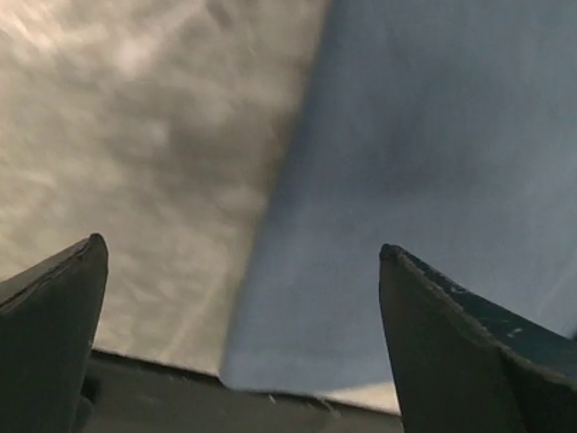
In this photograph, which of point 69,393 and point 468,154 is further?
point 468,154

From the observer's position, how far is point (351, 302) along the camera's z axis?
22.4cm

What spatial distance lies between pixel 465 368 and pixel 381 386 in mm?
183

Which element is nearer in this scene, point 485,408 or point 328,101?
point 485,408

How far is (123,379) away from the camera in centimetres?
23.4

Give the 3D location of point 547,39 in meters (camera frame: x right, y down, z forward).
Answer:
(0.076, -0.052, 0.163)

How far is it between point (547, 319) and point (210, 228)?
0.154 metres

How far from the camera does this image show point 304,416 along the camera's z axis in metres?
0.265

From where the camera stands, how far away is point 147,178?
0.578 feet

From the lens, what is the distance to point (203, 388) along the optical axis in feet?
0.798

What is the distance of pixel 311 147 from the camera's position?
0.580ft

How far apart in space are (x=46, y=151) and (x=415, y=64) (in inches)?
4.48

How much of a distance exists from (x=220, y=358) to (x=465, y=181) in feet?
0.399

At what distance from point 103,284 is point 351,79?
0.091 meters

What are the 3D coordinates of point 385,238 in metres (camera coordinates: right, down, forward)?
(0.035, 0.008, 0.205)

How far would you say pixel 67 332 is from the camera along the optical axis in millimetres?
120

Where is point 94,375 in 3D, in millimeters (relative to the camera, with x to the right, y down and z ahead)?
(-80, 66, 231)

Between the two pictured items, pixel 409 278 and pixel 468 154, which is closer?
pixel 409 278

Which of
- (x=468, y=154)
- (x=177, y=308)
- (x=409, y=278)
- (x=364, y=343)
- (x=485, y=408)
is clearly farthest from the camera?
(x=364, y=343)

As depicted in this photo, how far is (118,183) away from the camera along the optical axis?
0.176m

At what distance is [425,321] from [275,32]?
0.088 meters

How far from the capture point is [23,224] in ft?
0.594

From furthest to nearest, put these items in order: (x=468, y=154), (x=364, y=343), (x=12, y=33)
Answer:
(x=364, y=343)
(x=468, y=154)
(x=12, y=33)
